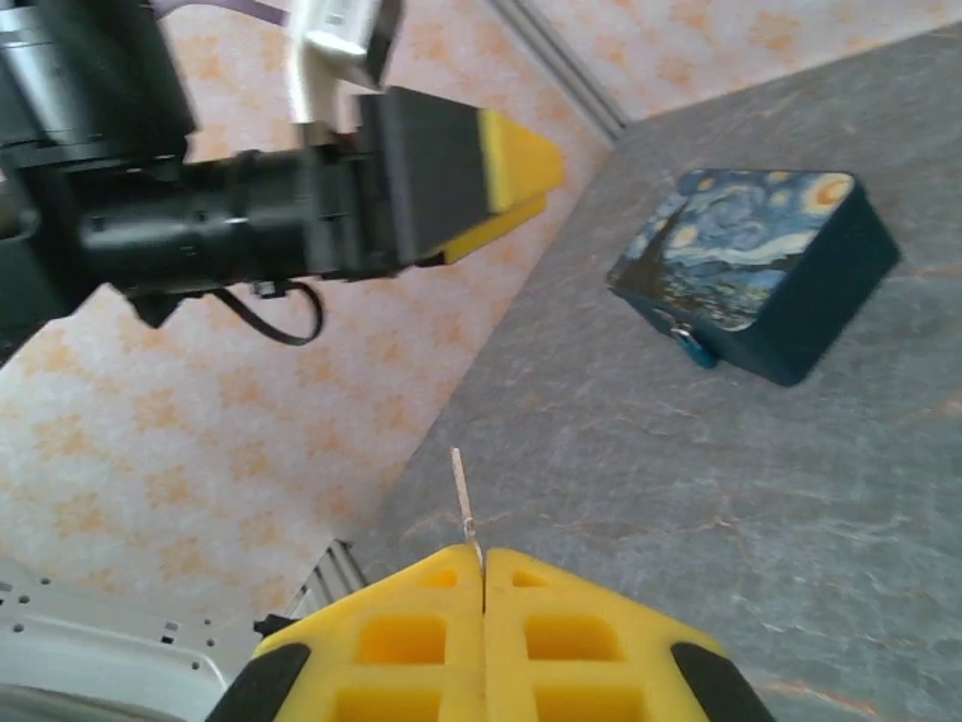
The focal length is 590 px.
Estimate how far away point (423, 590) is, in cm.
7.7
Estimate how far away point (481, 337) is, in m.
0.856
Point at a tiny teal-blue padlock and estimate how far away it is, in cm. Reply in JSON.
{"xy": [693, 348], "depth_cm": 46.1}
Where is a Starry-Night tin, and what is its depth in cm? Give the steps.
Location: (752, 263)
Opposite edges: (685, 349), (827, 172)
Size in pixels = sqrt((827 - 685)**2 + (349 - 172)**2) = 227 px
True size ~ 15.5 cm
Distance = focal length * true size / size in pixels = 590 * 15.5 / 227 = 40.3 cm
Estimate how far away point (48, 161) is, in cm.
22.8
